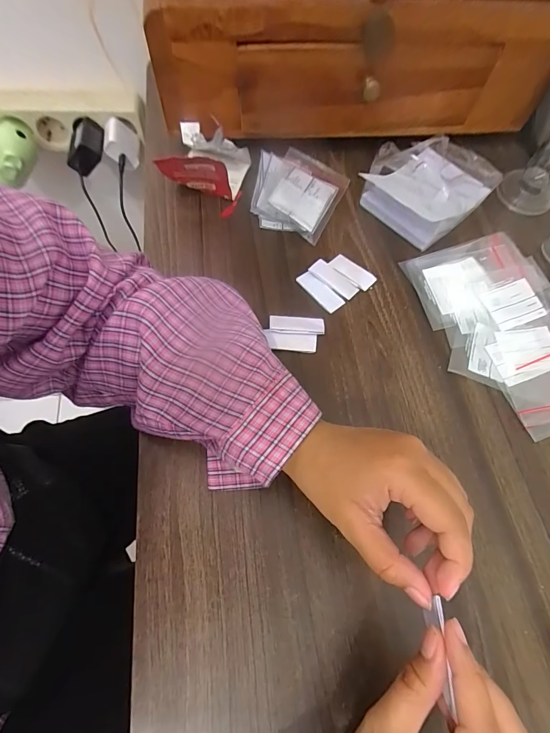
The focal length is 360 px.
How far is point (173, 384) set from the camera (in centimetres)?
22.7

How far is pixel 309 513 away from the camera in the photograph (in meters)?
0.243

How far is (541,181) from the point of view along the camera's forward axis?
1.269 ft

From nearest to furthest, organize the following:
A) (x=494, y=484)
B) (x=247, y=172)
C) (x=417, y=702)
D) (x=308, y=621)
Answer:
(x=417, y=702) < (x=308, y=621) < (x=494, y=484) < (x=247, y=172)

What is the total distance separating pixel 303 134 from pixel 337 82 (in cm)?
5.7

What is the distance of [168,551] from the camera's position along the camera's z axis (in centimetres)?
23.1

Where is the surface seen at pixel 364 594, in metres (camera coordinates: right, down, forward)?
(0.058, 0.149, 0.221)

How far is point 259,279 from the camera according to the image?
34.4cm

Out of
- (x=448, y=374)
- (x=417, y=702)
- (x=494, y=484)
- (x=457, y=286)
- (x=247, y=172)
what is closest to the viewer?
(x=417, y=702)

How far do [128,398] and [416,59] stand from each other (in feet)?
1.239

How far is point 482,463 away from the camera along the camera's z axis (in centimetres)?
26.3

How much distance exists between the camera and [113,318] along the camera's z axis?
0.780 feet

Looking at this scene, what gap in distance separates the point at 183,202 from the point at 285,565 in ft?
1.130

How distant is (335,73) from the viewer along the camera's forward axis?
346 mm

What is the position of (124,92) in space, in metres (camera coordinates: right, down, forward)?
(-0.207, -0.373, 0.542)

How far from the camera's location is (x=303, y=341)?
30.3 cm

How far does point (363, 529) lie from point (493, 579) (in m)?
0.125

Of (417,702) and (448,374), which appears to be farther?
(448,374)

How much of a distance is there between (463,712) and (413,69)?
1.493ft

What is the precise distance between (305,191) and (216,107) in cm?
11.3

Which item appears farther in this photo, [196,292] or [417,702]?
[196,292]

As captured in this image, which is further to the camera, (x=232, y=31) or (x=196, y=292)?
(x=232, y=31)

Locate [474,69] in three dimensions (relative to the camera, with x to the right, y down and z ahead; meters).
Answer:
(0.185, -0.269, 0.355)
